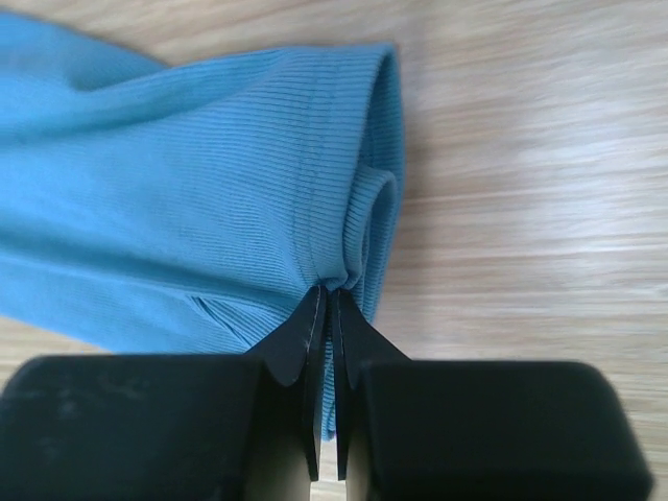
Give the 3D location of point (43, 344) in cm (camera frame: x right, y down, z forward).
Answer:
(-15.9, 5.2, 22.1)

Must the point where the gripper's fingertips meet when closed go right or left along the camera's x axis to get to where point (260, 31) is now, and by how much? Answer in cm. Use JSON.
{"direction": "left", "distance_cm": 2.1}

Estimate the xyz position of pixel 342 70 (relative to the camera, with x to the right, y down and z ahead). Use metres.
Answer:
(0.002, -0.051, 0.116)

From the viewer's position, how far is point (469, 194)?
13.0 centimetres

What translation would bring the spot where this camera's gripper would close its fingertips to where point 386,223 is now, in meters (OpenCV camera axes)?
(0.020, -0.027, -0.014)

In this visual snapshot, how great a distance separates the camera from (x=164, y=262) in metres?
0.163

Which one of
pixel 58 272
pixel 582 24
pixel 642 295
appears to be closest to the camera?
pixel 582 24

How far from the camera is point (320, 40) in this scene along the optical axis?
0.125 meters

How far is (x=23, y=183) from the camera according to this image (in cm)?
16.8

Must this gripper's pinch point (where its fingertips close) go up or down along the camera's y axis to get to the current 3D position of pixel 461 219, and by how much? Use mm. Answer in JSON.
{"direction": "up", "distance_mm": 28}

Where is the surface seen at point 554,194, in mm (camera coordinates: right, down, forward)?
(67, -17, 123)

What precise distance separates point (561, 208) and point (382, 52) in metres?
0.071

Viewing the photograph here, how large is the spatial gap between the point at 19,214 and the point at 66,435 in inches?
7.57

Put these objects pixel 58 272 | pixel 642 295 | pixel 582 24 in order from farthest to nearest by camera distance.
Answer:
1. pixel 58 272
2. pixel 642 295
3. pixel 582 24

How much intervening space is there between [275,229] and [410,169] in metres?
0.048

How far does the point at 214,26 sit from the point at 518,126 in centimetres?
10.1

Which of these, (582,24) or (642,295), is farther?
(642,295)

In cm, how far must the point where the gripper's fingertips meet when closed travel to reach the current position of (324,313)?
3.2

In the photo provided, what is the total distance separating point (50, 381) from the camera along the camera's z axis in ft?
0.109

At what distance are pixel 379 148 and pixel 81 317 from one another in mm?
161

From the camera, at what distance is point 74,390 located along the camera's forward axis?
0.033 metres

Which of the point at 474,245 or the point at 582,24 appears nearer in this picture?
the point at 582,24

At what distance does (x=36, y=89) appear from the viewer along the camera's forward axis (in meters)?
0.151

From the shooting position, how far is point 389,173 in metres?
0.123

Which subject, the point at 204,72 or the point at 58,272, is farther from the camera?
the point at 58,272

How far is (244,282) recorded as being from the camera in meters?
0.153

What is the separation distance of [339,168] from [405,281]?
0.051 metres
